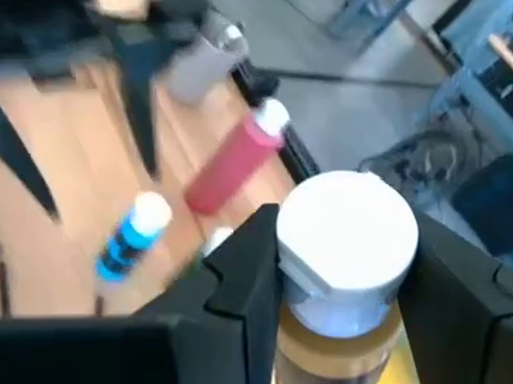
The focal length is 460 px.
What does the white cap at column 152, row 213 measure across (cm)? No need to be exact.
3 cm.
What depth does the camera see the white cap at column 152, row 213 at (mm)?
370 mm.
